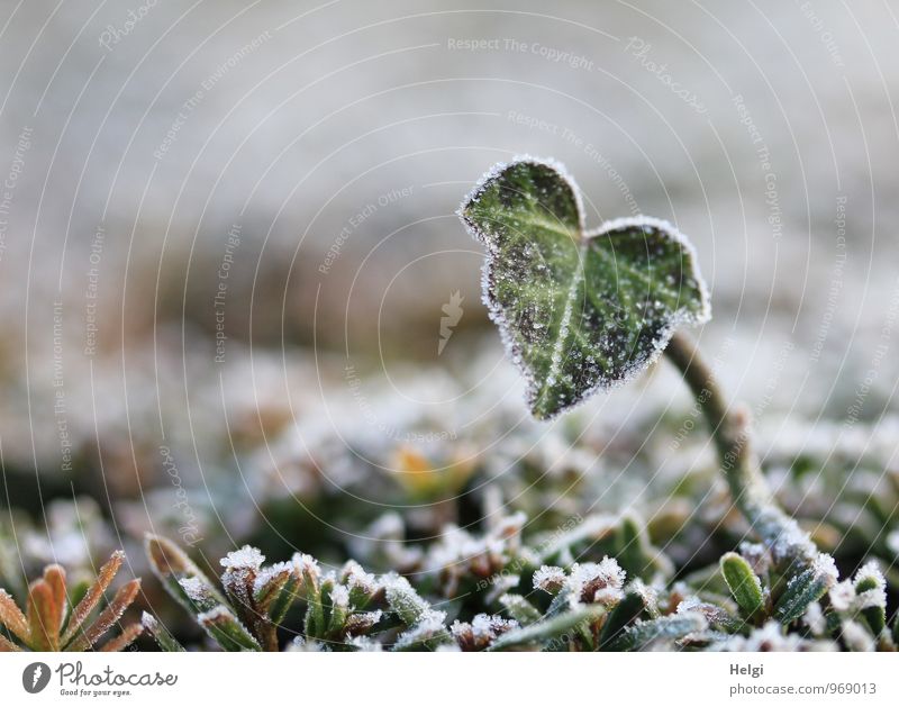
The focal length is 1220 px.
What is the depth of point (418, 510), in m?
0.20
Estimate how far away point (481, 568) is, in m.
0.16
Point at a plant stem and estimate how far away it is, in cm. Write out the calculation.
Position in the image: (739, 459)
Endpoints: (674, 335), (800, 564)
Size in the image = sqrt((800 - 674)^2 + (564 - 335)^2) = 261 px
Actual size ≈ 3.5 cm
Depth = focal length * actual size / size in the image = 1220 * 3.5 / 261 = 16.4 cm
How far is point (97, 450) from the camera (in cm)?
22.8
